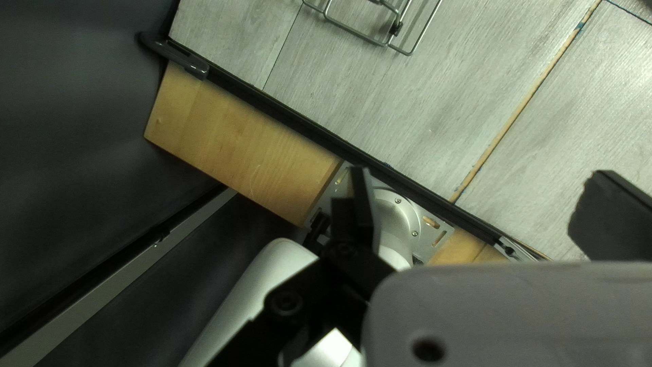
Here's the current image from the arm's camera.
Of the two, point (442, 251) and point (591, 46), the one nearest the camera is point (591, 46).
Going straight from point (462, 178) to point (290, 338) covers 46.1 cm.
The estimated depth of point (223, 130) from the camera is 55.2 cm.
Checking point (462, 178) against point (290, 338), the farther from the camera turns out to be point (462, 178).
